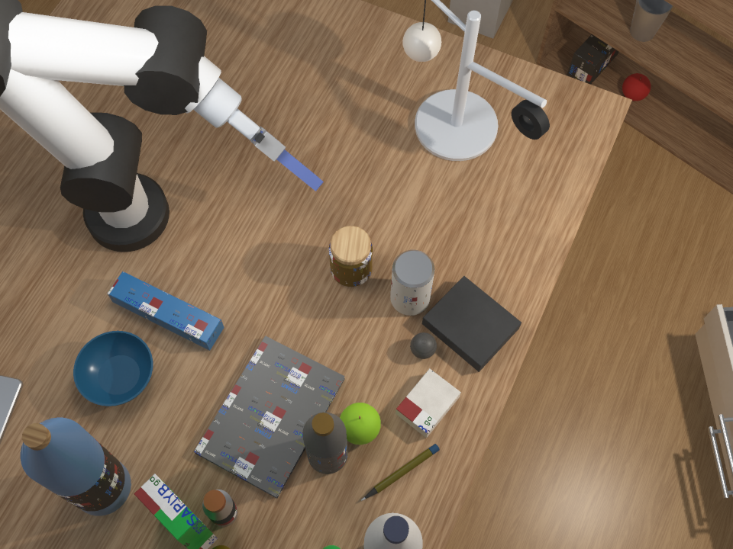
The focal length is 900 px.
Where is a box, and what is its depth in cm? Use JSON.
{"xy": [166, 310], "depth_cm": 145.2}
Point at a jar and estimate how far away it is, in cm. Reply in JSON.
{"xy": [350, 256], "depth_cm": 142.7}
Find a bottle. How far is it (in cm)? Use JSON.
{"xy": [74, 466], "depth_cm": 114.2}
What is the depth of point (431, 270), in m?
1.391
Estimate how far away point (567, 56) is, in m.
2.487
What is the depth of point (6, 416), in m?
1.404
